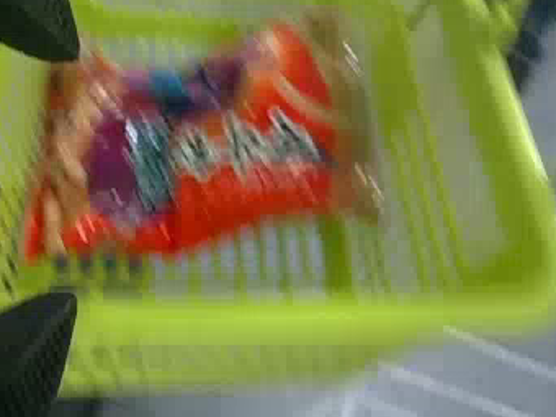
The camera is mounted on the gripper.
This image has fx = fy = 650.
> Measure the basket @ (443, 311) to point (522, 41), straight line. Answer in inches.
80.7
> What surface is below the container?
It seems to be a pale grey surface with some white lines on it.
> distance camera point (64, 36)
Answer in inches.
6.4
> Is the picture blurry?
Yes, it's quite blurry.
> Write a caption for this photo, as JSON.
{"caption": "A blurry view of a shiny red and purple packet in a lime-green slatted basket, with dark gripper tips at the left"}
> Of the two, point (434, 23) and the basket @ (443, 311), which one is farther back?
point (434, 23)
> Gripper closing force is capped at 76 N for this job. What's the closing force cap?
76 N
